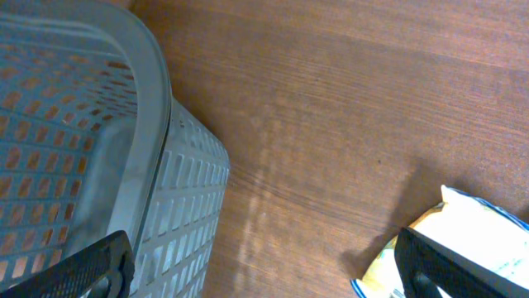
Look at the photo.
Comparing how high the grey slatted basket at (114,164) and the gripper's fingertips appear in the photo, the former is higher.
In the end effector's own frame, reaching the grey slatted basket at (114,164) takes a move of 24.2 centimeters left, 13.7 centimeters down and 30.2 centimeters forward.
